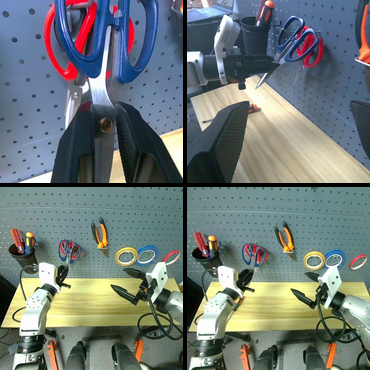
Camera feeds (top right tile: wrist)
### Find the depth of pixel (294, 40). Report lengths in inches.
11 inches

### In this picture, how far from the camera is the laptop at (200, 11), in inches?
34 inches

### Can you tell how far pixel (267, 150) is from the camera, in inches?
15 inches

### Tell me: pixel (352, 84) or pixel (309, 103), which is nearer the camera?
pixel (352, 84)

